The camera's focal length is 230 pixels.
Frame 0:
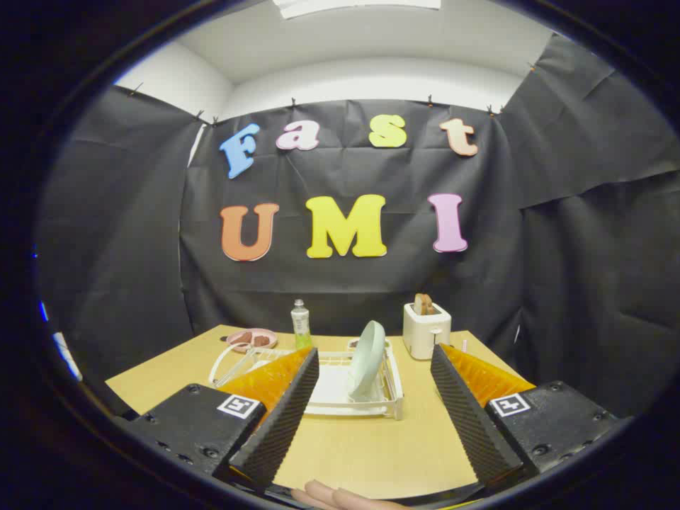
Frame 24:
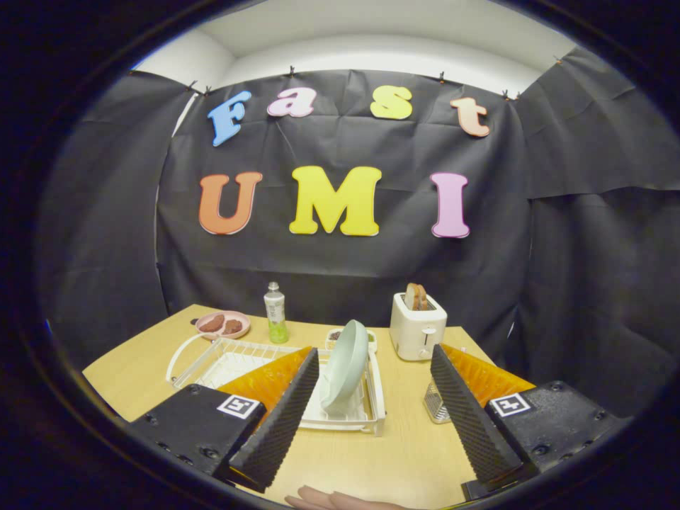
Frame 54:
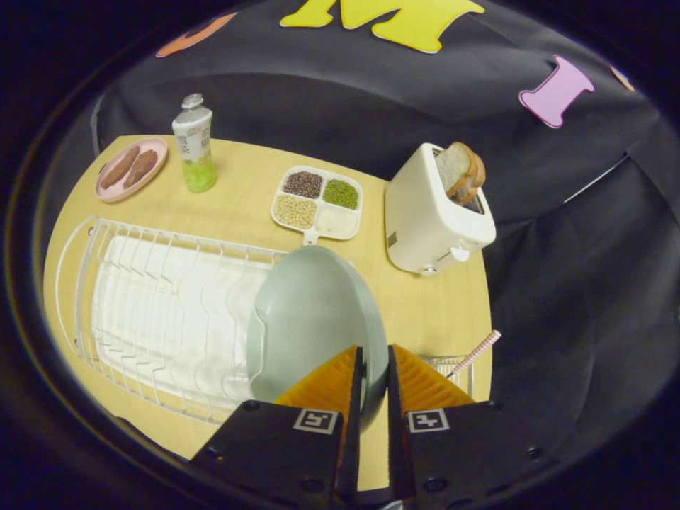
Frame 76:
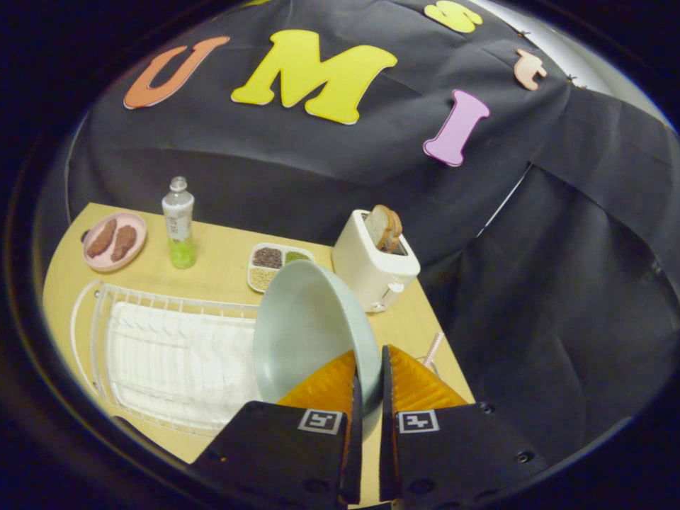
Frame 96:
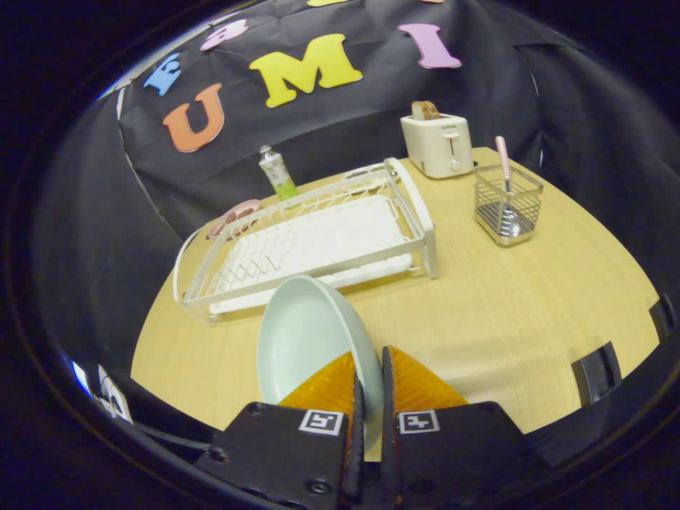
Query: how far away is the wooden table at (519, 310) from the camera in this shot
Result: About 19.3 cm.
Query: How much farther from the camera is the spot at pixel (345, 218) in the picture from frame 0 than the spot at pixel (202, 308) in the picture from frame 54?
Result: 69.4 cm.
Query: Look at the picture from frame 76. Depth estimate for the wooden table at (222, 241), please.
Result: About 57.2 cm.
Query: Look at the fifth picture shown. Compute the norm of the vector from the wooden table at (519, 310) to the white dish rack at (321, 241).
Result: About 34.8 cm.
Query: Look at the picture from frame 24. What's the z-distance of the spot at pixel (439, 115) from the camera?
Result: About 74.2 cm.
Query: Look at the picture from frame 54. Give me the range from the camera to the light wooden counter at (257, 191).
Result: About 42.7 cm.
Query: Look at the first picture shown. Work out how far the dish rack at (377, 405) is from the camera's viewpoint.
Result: About 35.1 cm.
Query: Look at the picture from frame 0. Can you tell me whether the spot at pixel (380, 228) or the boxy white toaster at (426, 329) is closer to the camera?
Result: The boxy white toaster at (426, 329).
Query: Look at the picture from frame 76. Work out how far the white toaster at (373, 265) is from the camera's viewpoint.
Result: About 44.0 cm.
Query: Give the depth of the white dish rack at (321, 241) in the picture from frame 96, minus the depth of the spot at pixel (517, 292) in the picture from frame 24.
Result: -37.1 cm.
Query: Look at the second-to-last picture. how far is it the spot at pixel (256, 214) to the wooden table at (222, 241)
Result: About 14.7 cm.
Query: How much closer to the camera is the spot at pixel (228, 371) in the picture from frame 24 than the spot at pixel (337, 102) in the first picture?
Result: 51.3 cm.
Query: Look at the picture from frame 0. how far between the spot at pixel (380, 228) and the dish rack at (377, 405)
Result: About 77.5 cm.
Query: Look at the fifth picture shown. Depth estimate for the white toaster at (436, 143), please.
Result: About 40.6 cm.
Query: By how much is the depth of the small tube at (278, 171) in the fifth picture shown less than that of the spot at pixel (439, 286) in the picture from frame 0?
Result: 38.5 cm.
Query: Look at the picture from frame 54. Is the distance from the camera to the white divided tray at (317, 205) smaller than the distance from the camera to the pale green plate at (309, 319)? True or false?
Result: False.
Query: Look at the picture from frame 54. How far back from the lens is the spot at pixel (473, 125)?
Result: About 38.1 cm.
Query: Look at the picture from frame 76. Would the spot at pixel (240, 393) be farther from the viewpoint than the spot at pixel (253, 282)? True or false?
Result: False.
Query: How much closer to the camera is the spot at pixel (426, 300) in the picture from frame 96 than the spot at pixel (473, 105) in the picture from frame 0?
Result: 61.8 cm.
